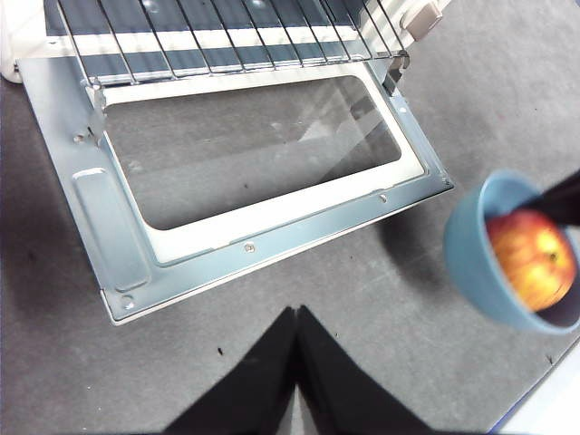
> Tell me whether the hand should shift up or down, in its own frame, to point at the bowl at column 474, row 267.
Down.
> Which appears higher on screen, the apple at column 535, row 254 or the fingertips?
The apple at column 535, row 254.
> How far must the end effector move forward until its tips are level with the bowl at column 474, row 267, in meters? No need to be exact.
About 0.16 m.
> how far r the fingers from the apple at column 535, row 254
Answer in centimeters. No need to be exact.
About 25 cm.
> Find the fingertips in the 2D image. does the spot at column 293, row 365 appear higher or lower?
Lower.
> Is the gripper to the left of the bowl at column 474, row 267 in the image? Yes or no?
Yes.
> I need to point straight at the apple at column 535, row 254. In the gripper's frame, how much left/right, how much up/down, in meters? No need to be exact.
Right by 0.17 m and down by 0.06 m.
